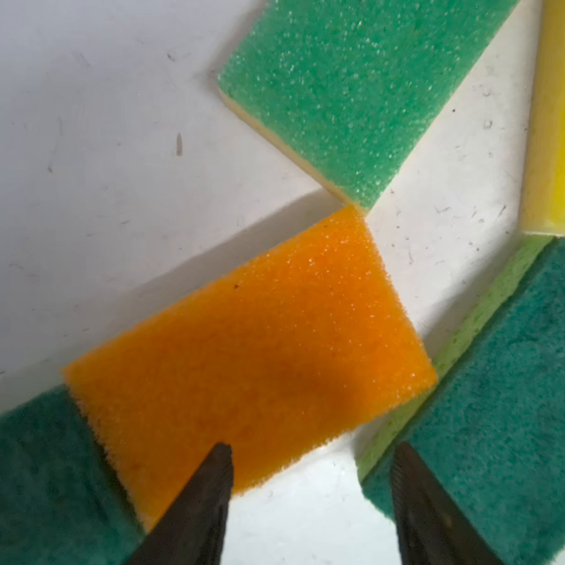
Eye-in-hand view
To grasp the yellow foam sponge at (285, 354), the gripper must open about 2.6 inches.
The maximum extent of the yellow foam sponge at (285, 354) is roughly 4.5 inches.
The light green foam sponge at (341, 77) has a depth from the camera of 4.3 inches.
